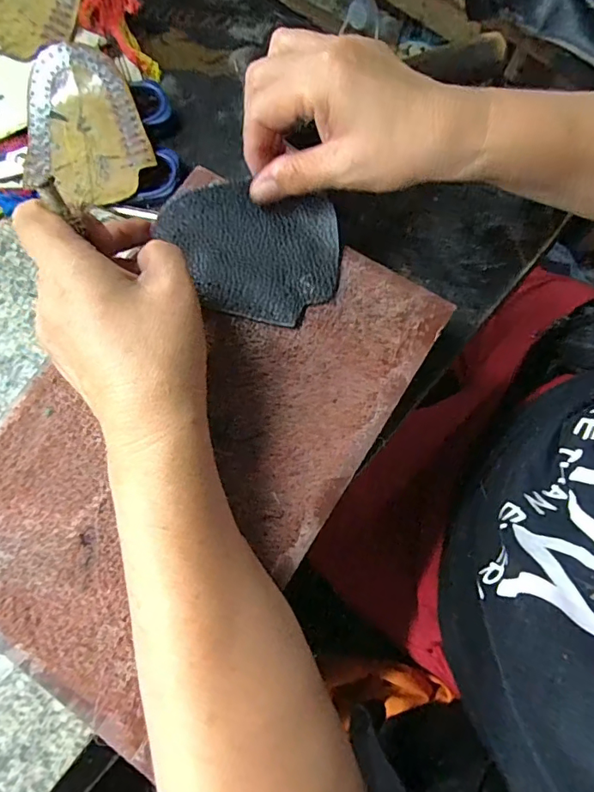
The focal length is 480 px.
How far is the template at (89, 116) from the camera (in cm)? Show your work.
Endpoints: (85, 45), (85, 208)
Real span ≈ 11.4 cm
Span in pixels = 208 - 45 = 163 px
Depth = focal length · real span / span in pixels = 480 · 11.4 / 163 = 33.6 cm
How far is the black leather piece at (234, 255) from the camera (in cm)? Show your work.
Endpoints: (153, 237), (339, 237)
Real span ≈ 10.7 cm
Span in pixels = 339 - 153 = 186 px
Depth = focal length · real span / span in pixels = 480 · 10.7 / 186 = 27.6 cm
